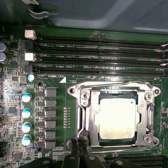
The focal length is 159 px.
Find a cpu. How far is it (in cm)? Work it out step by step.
Pixel: (118, 115)
Edge pixels: (116, 97), (116, 139)
Span in pixels = 139 - 97 = 42 px
Real span ≈ 4.4 cm
Depth = focal length · real span / span in pixels = 159 · 4.4 / 42 = 16.7 cm
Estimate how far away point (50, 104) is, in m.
0.156
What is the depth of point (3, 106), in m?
0.157
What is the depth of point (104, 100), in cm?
16.2
